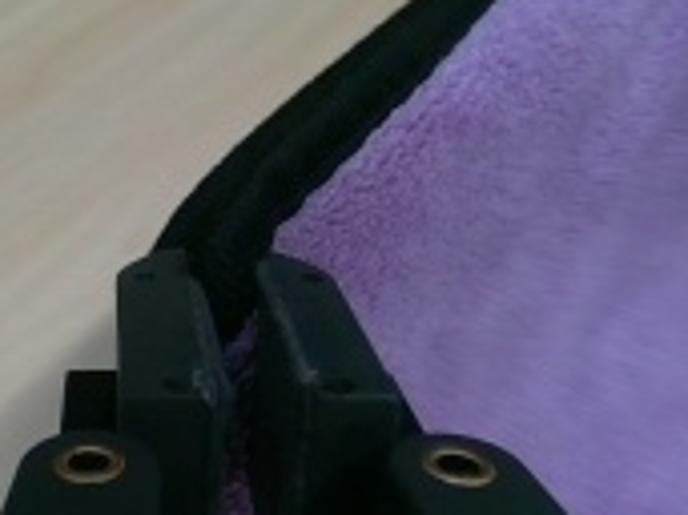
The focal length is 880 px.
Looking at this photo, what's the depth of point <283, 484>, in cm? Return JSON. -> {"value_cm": 8.3}
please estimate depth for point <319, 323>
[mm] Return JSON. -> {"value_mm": 92}
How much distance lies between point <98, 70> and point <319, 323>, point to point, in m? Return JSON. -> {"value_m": 0.222}
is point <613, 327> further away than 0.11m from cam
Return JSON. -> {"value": true}
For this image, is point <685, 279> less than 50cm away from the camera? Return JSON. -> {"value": true}
